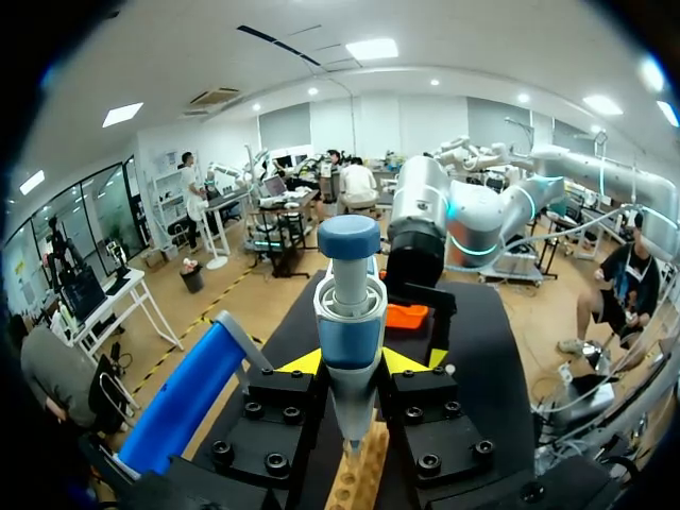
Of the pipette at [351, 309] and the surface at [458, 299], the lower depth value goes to the pipette at [351, 309].
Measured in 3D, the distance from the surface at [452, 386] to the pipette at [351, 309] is 0.05 meters.
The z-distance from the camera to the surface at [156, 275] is 2.56 meters.
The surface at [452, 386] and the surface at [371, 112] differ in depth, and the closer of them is the surface at [452, 386].
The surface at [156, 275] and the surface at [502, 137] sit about 7.31 meters from each other.
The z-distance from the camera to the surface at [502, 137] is 3.70 meters.
